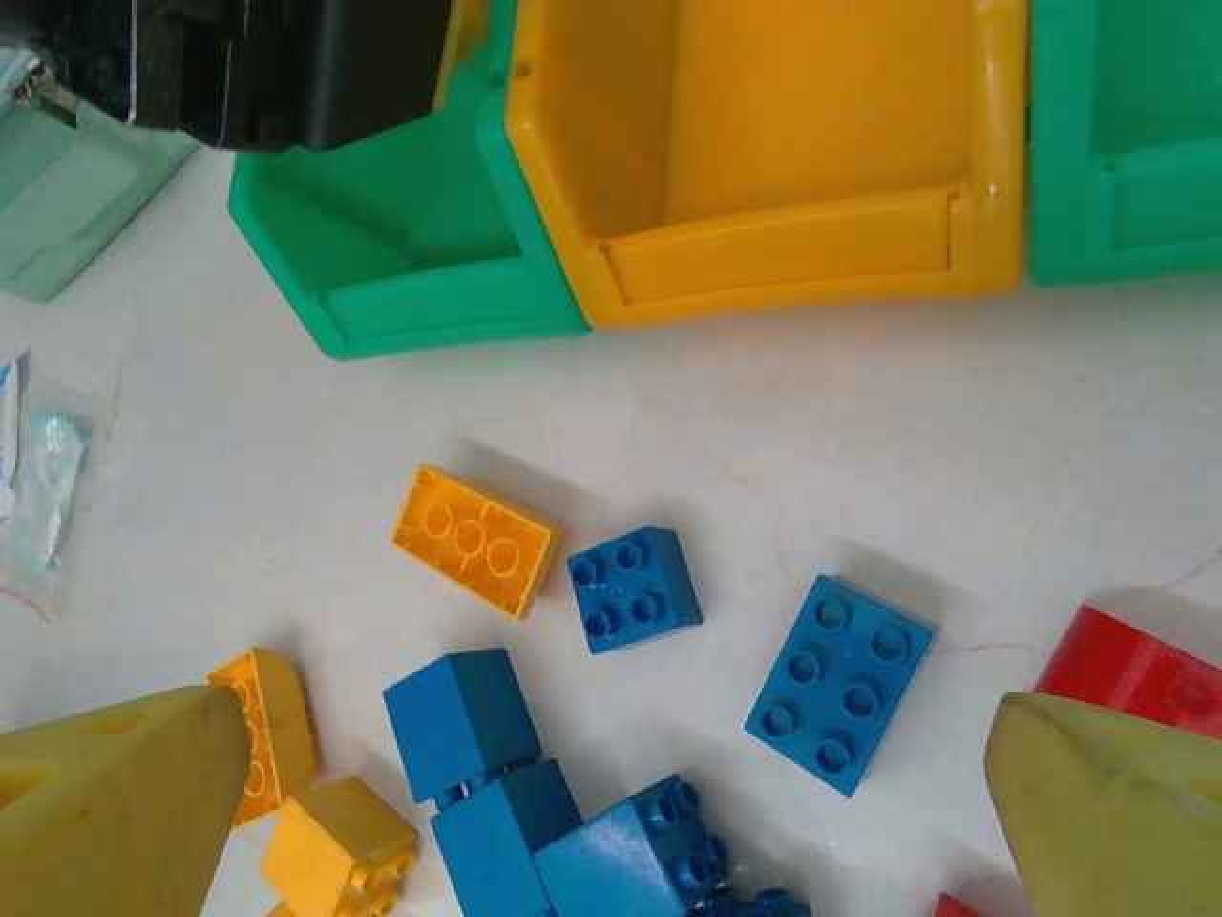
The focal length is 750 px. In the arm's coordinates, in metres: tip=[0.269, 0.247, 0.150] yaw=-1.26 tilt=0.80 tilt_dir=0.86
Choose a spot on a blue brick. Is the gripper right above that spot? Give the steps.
Blue brick: at (850, 658)
Where the gripper would land: (831, 665)
Gap right in the picture ≈ 0.006 m
Gap up in the picture ≈ 0.002 m
Picture right, in the arm's axes = (cos(yaw), sin(yaw)) = (cos(-1.26), sin(-1.26)) = (0.306, -0.952)
Picture up, in the arm's axes = (-sin(yaw), cos(yaw)) = (0.952, 0.306)
Move = gap right × picture right + gap up × picture up = 0.006 × (0.306, -0.952) + 0.002 × (0.952, 0.306) = (0.004, -0.005) m
Target = tip + move = (0.269, 0.247) + (0.004, -0.005) = (0.273, 0.242) m
Distance to move = √(0.004² + (-0.005)²) = 0.006 m
Lined up (within 0.02 m)? 0.006 < 0.02, so yes
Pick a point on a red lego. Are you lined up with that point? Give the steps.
Red lego: at (1104, 663)
Where the gripper would land: (831, 665)
Gap right in the picture ≈ 0.062 m
Gap up in the picture ≈ 0.002 m
Picture right, in the arm's axes = (cos(yaw), sin(yaw)) = (cos(-1.26), sin(-1.26)) = (0.306, -0.952)
Picture up, in the arm's axes = (-sin(yaw), cos(yaw)) = (0.952, 0.306)
Move = gap right × picture right + gap up × picture up = 0.062 × (0.306, -0.952) + 0.002 × (0.952, 0.306) = (0.021, -0.058) m
Target = tip + move = (0.269, 0.247) + (0.021, -0.058) = (0.290, 0.189) m
Distance to move = √(0.021² + (-0.058)²) = 0.062 m
Lined up (within 0.02 m)? 0.062 ≥ 0.02, so no
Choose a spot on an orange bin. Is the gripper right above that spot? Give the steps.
Orange bin: at (728, 153)
Where the gripper would land: (831, 665)
Gap right in the picture ≈ -0.028 m
Gap up in the picture ≈ 0.164 m
Picture right, in the arm's axes = (cos(yaw), sin(yaw)) = (cos(-1.26), sin(-1.26)) = (0.306, -0.952)
Picture up, in the arm's axes = (-sin(yaw), cos(yaw)) = (0.952, 0.306)
Move = gap right × picture right + gap up × picture up = -0.028 × (0.306, -0.952) + 0.164 × (0.952, 0.306) = (0.148, 0.077) m
Target = tip + move = (0.269, 0.247) + (0.148, 0.077) = (0.417, 0.324) m
Distance to move = √(0.148² + 0.077²) = 0.167 m
Lined up (within 0.02 m)? 0.167 ≥ 0.02, so no
